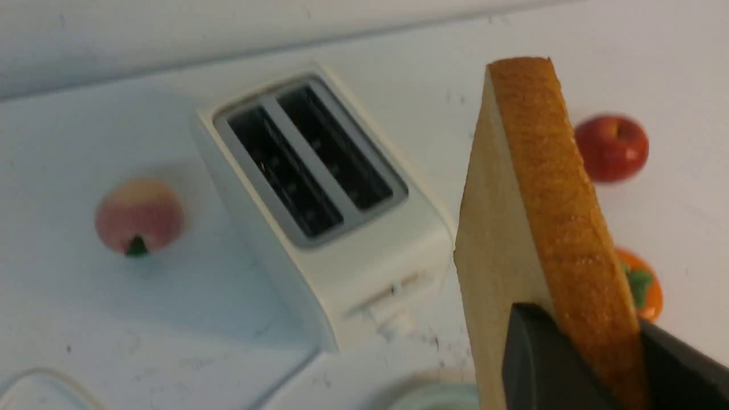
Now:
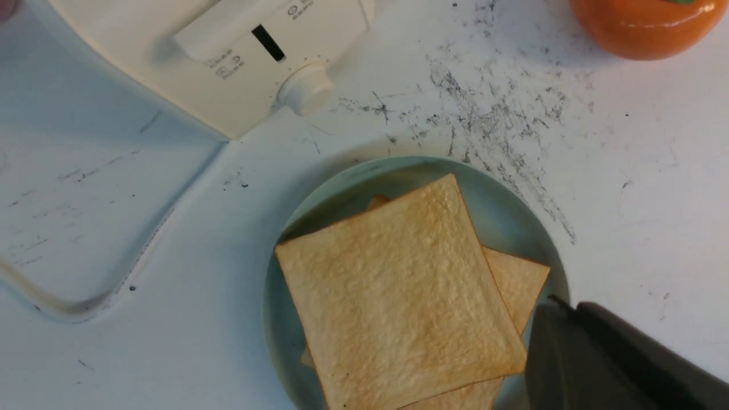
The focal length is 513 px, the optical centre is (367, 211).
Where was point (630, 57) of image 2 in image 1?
hidden
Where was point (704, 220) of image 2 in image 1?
out of view
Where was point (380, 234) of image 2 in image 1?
out of view
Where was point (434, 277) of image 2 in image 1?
out of view
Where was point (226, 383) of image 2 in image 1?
out of view
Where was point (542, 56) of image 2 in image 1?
hidden
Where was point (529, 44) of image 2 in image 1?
hidden
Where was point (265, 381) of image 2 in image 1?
out of view
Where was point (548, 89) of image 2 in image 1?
hidden
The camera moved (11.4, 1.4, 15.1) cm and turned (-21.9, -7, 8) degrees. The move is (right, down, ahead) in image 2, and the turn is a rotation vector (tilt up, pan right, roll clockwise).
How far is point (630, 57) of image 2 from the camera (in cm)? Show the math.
Match in image 1: hidden, so can't triangulate
Depth by eye ≈ 31.0 cm
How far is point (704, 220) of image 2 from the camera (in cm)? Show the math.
Match in image 1: out of view, so can't triangulate
Depth by eye ≈ 32.2 cm
